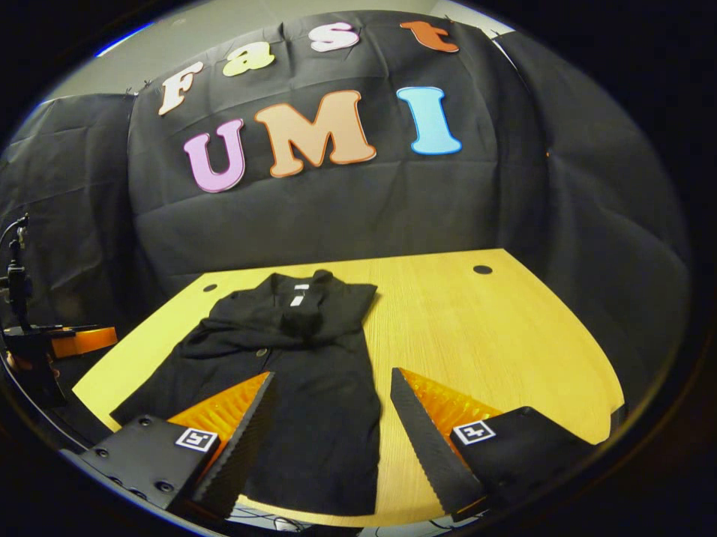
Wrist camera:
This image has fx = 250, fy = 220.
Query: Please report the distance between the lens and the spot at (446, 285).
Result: 57.9 cm
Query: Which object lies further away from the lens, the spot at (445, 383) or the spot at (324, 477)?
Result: The spot at (445, 383)
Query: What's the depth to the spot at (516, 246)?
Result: 78.7 cm
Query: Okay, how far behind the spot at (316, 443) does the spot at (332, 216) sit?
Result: 59.8 cm
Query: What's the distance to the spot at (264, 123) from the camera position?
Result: 67.6 cm
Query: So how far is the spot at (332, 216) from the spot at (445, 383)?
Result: 67.6 cm
